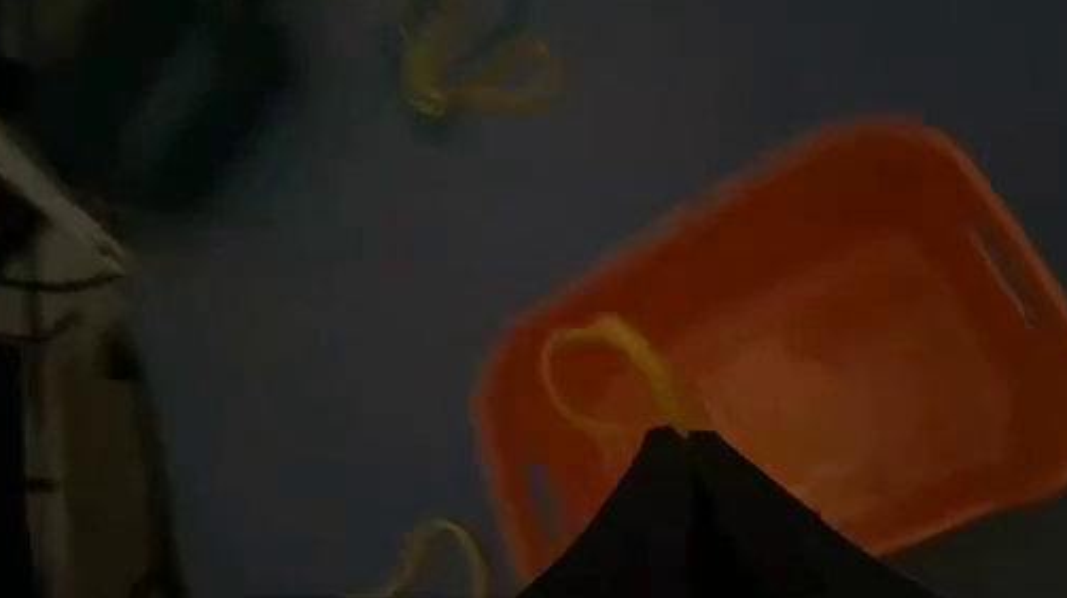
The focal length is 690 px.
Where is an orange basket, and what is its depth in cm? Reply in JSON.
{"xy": [845, 304], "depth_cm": 22.8}
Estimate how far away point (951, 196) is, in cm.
17.9
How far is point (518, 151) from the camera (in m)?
0.317
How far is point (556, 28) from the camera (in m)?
0.322
